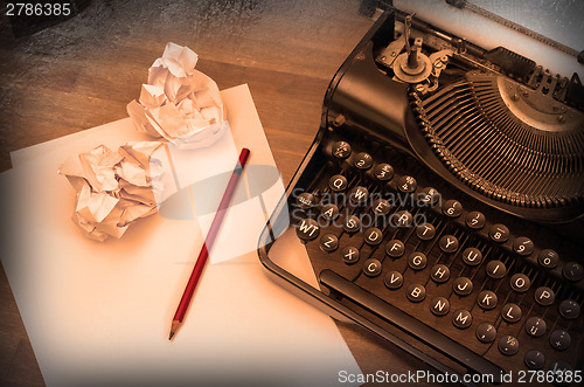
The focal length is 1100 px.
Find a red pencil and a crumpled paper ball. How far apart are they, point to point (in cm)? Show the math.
Red pencil: at (208, 243), depth ≈ 88.6 cm
Crumpled paper ball: at (113, 187), depth ≈ 86.1 cm
Gap in the image plane ≈ 8.5 cm
Depth gap = 88.6 − 86.1 = 2.5 cm
Distance = √(gap in the image plane² + depth gap²) = √(8.5² + 2.5²) = 8.9 cm
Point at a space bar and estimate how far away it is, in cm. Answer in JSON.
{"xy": [409, 325], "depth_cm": 81.4}
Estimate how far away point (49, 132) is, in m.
0.936
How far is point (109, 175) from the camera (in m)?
0.868
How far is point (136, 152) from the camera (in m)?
0.886
